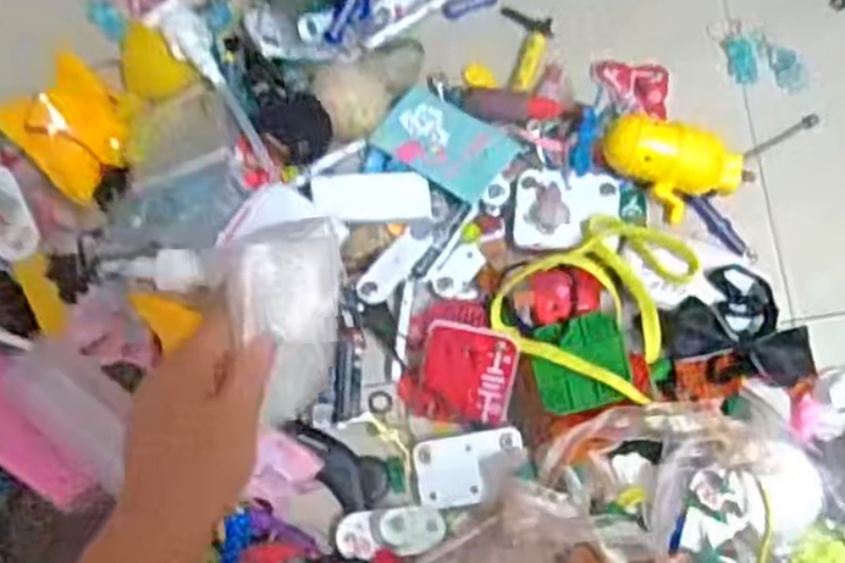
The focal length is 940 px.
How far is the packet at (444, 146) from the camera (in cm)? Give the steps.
Edges: (390, 110), (499, 176)
True size ≈ 9.2 cm
Size in pixels = √((499 − 390)² + (176 − 110)²) = 127 px
Distance = focal length × true size ÷ size in pixels = 940 × 9.2 ÷ 127 = 68.1 cm
